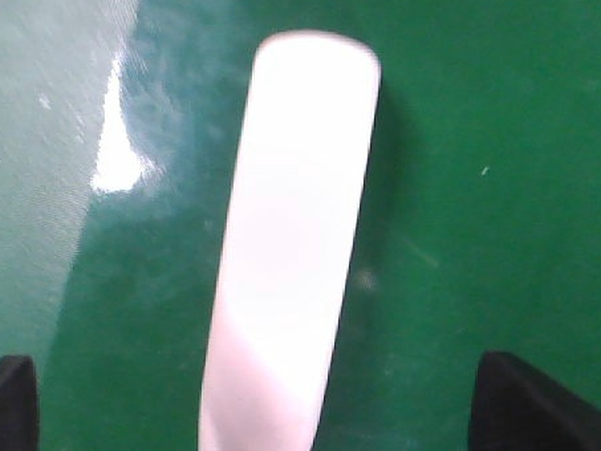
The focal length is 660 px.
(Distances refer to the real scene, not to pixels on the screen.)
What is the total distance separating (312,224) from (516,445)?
0.10 m

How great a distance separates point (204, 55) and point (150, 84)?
2.4 cm

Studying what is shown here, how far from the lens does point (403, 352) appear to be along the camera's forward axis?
0.846 feet

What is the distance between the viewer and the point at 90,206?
0.834ft

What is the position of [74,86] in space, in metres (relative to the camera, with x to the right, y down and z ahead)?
(-0.088, -0.054, 0.252)

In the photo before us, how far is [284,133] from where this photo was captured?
198 mm

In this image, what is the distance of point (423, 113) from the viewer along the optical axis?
25.3 cm

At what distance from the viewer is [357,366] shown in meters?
0.26

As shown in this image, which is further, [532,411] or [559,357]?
[559,357]

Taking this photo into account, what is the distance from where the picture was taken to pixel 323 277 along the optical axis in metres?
0.20

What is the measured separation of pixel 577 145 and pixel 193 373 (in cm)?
17.0

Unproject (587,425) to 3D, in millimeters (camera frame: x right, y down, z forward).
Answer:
(40, 28, 94)

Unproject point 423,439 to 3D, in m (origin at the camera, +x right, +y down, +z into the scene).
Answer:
(0.048, 0.084, 0.260)

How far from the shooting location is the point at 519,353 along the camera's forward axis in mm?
258

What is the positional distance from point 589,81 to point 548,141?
1.02 inches

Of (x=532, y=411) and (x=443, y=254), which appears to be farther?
(x=443, y=254)

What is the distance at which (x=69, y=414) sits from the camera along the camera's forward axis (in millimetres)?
258

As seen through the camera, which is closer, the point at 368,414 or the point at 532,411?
the point at 532,411

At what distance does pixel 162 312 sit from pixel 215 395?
0.208ft

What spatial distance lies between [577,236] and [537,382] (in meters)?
0.16

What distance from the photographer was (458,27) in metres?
0.25
